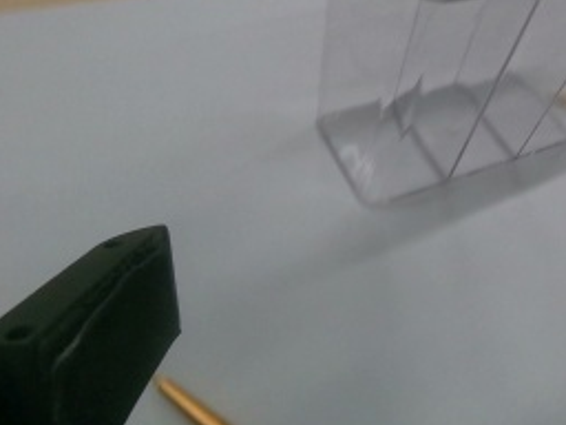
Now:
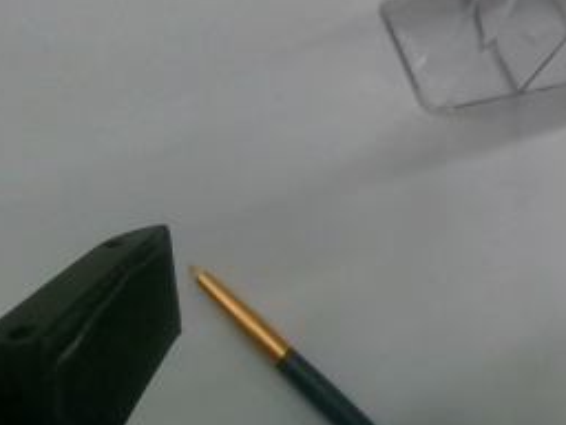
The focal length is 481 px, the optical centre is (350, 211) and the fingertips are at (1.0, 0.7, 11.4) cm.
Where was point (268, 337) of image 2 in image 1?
out of view
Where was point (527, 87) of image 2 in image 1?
[453, 173]
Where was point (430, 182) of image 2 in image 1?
[376, 269]
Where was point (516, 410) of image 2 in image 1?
out of view
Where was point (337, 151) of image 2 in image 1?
[287, 251]
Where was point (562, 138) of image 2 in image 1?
[494, 214]
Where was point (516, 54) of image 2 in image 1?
[434, 146]
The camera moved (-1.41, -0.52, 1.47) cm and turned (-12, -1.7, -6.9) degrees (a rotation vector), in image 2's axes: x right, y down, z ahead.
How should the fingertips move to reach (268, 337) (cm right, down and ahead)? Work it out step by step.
Match in image 1: out of view, so can't triangulate
Depth ≈ 14.4 cm
Right of the camera = (x − centre x) × depth ÷ focal length = (268 − 350) × 14.4 ÷ 481 = -2.5 cm
Down from the camera = (y − centre y) × depth ÷ focal length = (337 − 211) × 14.4 ÷ 481 = 3.8 cm
From the fingertips = (right, down, depth) − fingertips = (-2.5, 3.8, 14.4) − (1.0, 0.7, 11.4) = (-3.5, 3.1, 3.0) cm
Between the fingers? no
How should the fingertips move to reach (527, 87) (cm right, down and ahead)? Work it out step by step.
Match in image 1: (453, 173)
Lens distortion: small
Without the rotation = (453, 173) rotated by (12, 1.7, 6.9) degrees = (482, 82)
Parallax in x = 482 − 527 = -45 px
Pixels from centre = 482 − 350 = 132 px
Depth = (focal length × move right − pixels from centre × move ahead) ÷ parallax = (481 × (-1.41) − 132 × 1.47) ÷ (-45) = (-678.21 − 194.04) ÷ (-45) = -872.25 ÷ (-45) = 19.4 cm
Right of the camera = (x − centre x) × depth ÷ focal length = (527 − 350) × 19.4 ÷ 481 = 7.1 cm
Down from the camera = (y − centre y) × depth ÷ focal length = (87 − 211) × 19.4 ÷ 481 = -5.0 cm
From the fingertips = (right, down, depth) − fingertips = (7.1, -5.0, 19.4) − (1.0, 0.7, 11.4) = (6.1, -5.7, 8.0) cm
Between the fingers? no
